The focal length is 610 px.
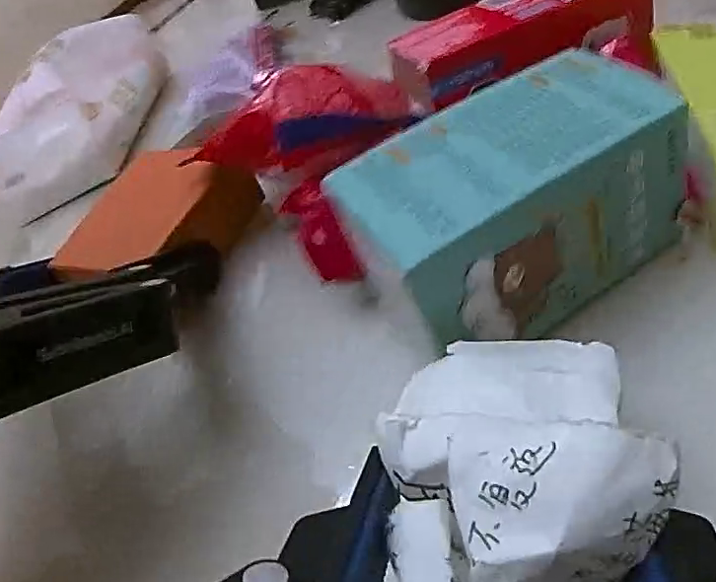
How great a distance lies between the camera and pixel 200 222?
0.218 metres

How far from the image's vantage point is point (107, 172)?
32.6cm

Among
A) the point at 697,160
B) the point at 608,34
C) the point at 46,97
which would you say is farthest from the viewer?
the point at 46,97

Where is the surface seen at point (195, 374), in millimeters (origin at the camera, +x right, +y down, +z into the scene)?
(-55, 27, 196)

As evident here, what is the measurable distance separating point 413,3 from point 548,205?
24.4 cm

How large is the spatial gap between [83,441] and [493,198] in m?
0.164

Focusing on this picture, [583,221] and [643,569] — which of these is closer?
[643,569]

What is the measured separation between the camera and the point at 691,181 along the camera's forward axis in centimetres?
15.8

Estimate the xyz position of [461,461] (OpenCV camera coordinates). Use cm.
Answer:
(1.5, 2.6, 8.9)

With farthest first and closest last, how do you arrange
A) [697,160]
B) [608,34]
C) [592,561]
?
1. [608,34]
2. [697,160]
3. [592,561]

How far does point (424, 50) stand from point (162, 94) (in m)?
0.267

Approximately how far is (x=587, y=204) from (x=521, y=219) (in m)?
0.019

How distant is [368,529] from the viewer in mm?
94

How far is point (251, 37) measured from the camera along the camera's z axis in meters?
0.274

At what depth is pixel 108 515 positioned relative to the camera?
0.562 feet

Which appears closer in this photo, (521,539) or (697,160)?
(521,539)

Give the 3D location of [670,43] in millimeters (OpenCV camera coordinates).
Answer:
(104, -89, 178)

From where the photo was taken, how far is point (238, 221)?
236mm

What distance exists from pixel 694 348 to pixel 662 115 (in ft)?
0.196

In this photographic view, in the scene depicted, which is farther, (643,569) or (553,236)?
(553,236)

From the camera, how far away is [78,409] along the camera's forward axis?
0.209 m

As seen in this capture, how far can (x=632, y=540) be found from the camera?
78 millimetres

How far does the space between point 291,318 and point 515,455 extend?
121 mm
